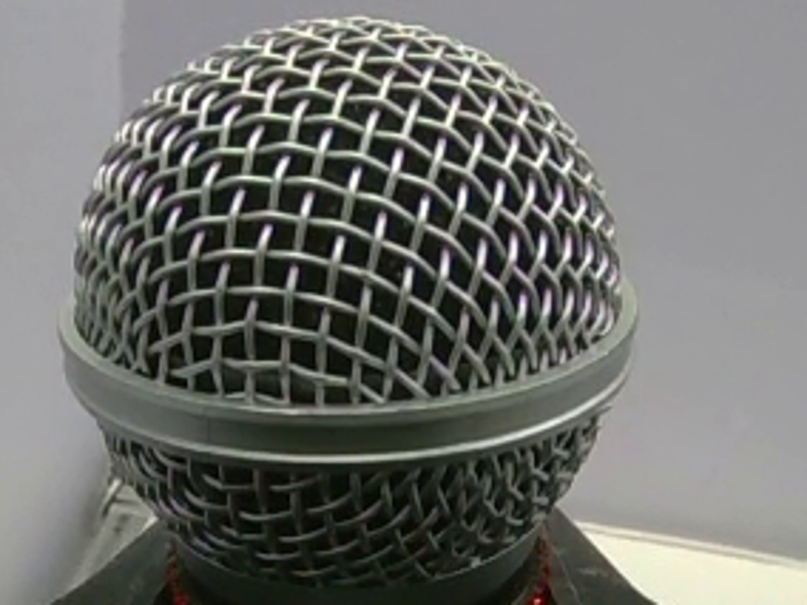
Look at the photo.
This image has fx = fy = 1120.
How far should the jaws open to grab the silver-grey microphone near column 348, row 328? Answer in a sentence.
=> Edge to edge, the silver-grey microphone near column 348, row 328 spans 1.9 inches.
